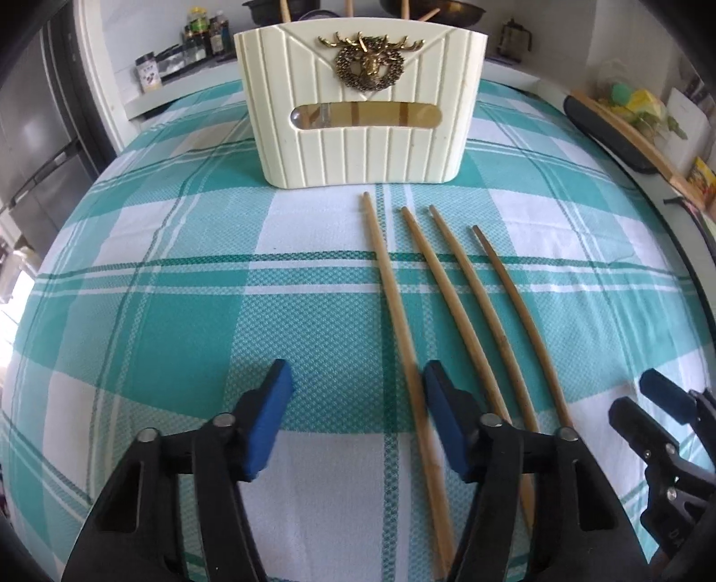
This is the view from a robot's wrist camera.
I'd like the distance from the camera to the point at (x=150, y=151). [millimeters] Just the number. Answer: 277
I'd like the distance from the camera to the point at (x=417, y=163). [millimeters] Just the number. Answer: 179
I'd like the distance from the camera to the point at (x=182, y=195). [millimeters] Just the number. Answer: 201
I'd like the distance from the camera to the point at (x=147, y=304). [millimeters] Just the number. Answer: 142
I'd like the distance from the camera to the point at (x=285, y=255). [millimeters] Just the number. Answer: 160
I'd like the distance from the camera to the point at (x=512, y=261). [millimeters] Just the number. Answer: 158
